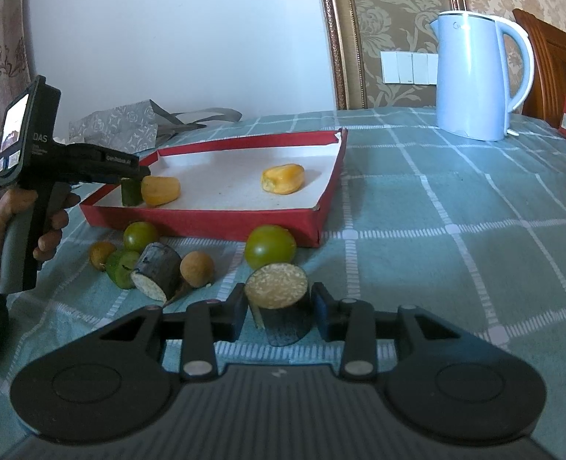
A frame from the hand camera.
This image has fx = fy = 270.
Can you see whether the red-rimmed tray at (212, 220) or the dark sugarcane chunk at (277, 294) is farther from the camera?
The red-rimmed tray

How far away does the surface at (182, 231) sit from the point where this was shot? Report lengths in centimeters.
24.6 cm

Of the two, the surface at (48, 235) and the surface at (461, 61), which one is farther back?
The surface at (461, 61)

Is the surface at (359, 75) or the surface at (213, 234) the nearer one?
The surface at (213, 234)

